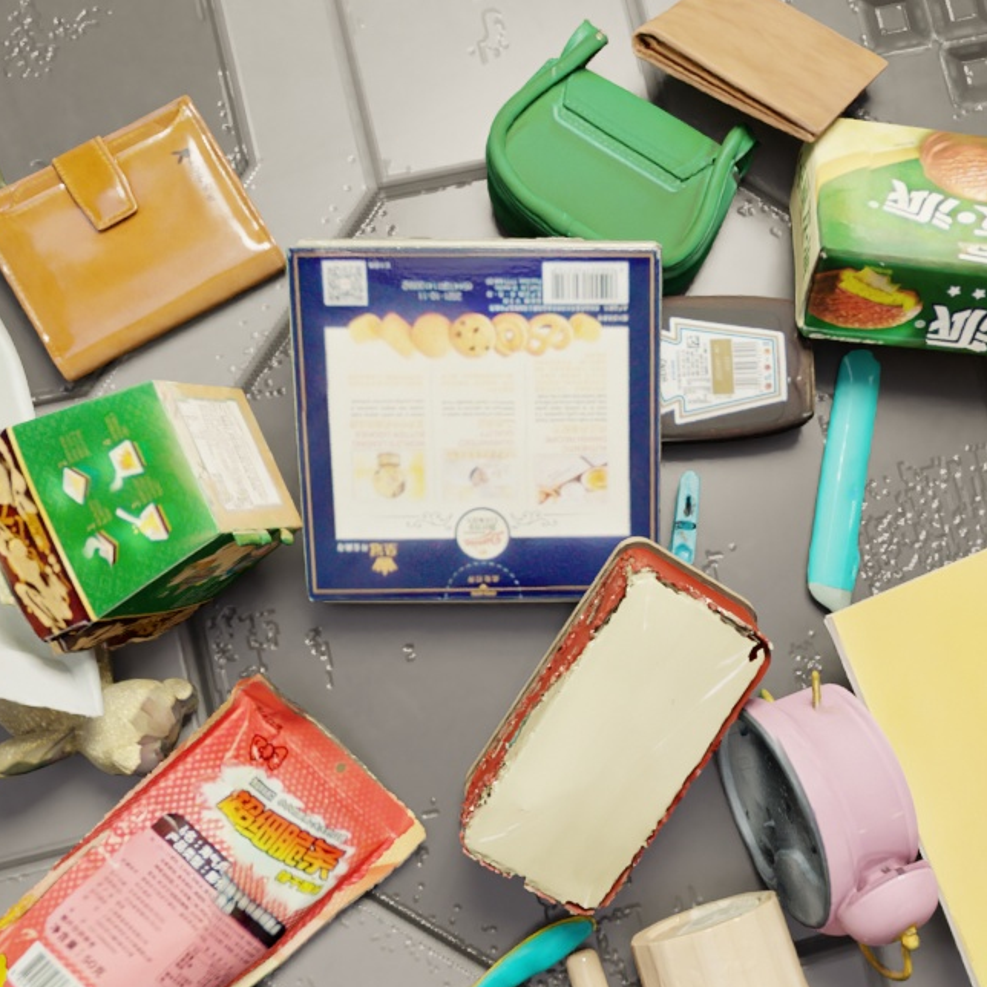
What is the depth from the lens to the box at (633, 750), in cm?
68.8
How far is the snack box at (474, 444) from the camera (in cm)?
71.2
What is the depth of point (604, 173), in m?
0.723
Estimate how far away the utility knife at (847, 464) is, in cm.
77.8
